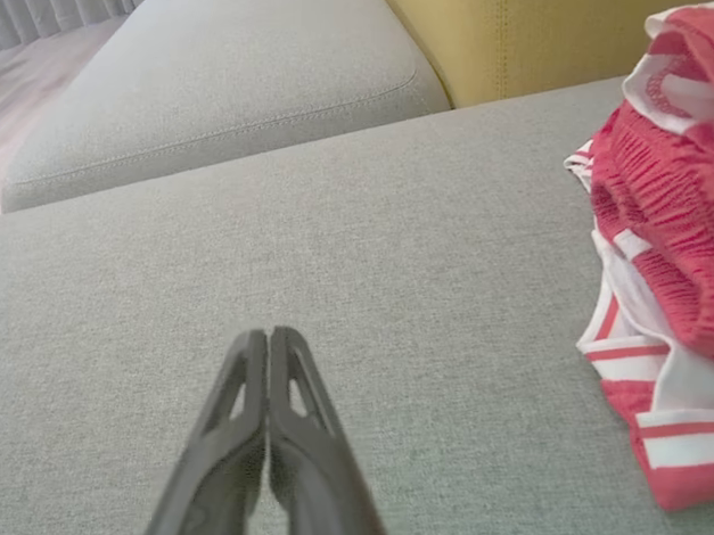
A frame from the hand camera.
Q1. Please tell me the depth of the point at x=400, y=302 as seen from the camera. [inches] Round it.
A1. 10 inches or so.

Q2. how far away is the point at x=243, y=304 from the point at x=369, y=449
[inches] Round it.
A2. About 4 inches apart.

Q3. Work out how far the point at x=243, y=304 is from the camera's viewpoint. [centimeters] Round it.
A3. The camera is 28 centimeters from the point at x=243, y=304.

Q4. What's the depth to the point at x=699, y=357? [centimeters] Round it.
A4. The camera is 19 centimeters from the point at x=699, y=357.

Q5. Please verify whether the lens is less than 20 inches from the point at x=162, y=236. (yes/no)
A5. Yes.

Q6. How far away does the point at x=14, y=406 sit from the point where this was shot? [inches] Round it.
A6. It's 10 inches away.

